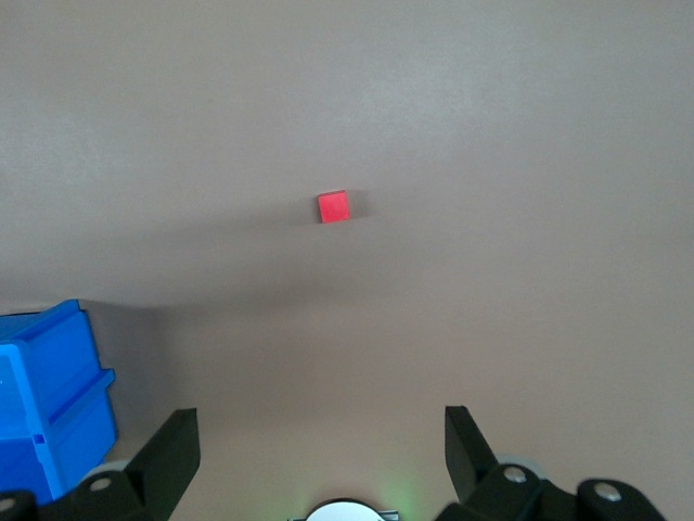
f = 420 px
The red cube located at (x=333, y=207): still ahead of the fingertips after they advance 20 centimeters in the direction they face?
Yes
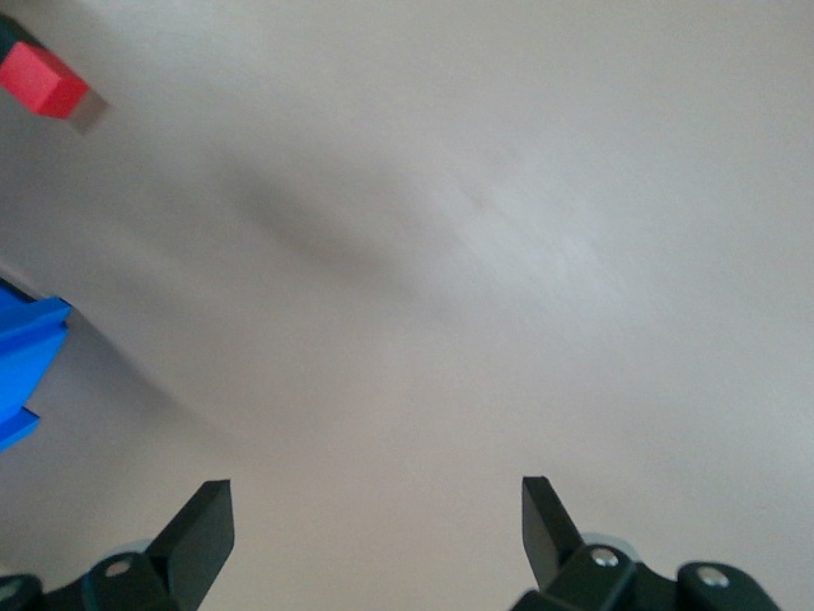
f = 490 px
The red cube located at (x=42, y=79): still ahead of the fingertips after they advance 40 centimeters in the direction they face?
No
